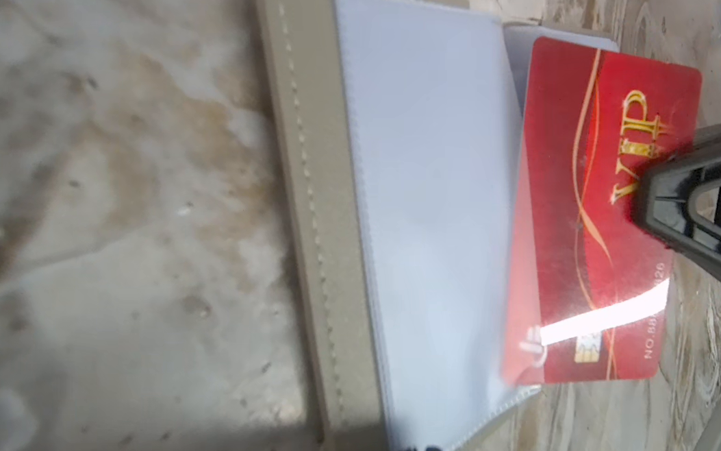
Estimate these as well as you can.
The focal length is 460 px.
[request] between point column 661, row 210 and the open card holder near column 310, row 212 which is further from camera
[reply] point column 661, row 210
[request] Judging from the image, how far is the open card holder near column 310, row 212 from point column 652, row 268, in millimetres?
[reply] 102 mm
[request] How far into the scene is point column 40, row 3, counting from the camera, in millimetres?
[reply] 71 mm
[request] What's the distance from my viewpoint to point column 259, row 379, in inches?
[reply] 3.4 in
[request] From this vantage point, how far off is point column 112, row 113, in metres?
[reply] 0.075 m
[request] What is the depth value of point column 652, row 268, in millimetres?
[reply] 125 mm
